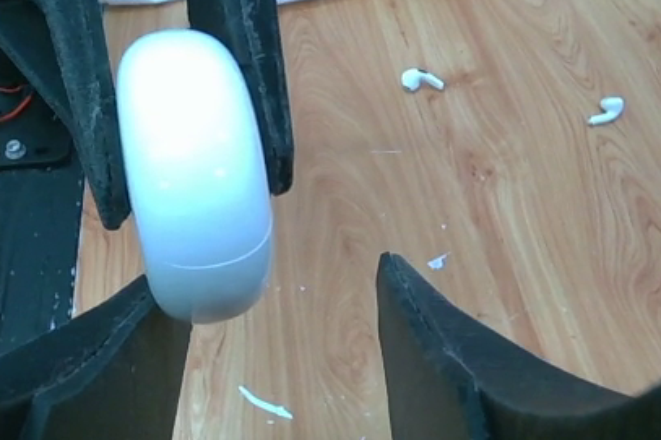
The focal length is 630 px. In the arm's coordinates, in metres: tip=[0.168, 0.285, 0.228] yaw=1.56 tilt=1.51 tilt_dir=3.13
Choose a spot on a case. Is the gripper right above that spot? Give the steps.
Case: at (195, 176)
Where the gripper would land: (284, 268)
Error right in the picture: about -0.011 m
Error up in the picture: about -0.021 m (measured in the arm's xy plane; from this camera angle, the point appears above the landing spot)
Picture right, in the arm's axes = (cos(yaw), sin(yaw)) = (cos(1.56), sin(1.56)) = (0.011, 1.000)
Picture up, in the arm's axes = (-sin(yaw), cos(yaw)) = (-1.000, 0.011)
Move = error right * picture right + error up * picture up = -0.011 * (0.011, 1.000) + (-0.021) * (-1.000, 0.011) = (0.021, -0.011) m
Goal = tip + move = (0.168, 0.285) + (0.021, -0.011) = (0.189, 0.274) m
Length of the move = sqrt(0.021^2 + (-0.011)^2) = 0.024 m
Lined up (within 0.02 m)? 0.024 >= 0.02, so no
